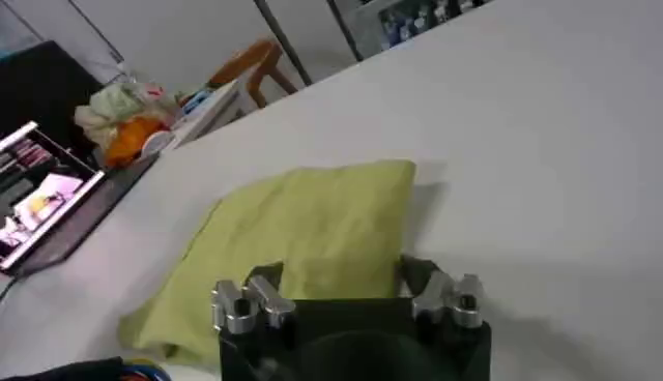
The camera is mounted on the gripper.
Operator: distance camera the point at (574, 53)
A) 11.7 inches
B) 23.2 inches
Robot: A
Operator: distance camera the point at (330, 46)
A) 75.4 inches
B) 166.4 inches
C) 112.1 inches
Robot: A
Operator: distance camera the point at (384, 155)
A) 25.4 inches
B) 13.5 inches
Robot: B
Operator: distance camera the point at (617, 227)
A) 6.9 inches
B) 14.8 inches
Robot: A
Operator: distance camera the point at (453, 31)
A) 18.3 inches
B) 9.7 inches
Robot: A
